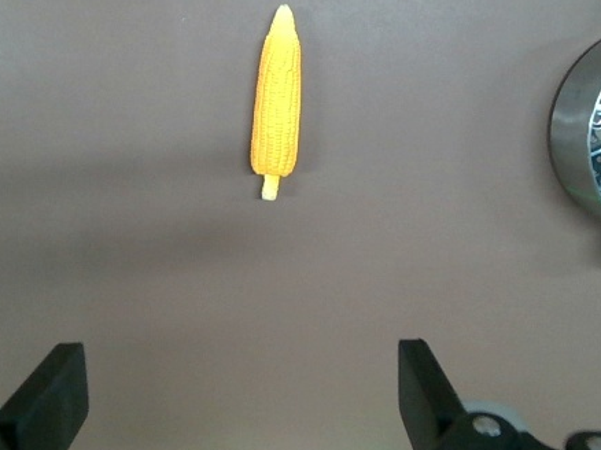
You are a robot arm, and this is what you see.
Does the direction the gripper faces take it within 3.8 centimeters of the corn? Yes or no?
No

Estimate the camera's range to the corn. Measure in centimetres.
I'd estimate 55.1 centimeters.

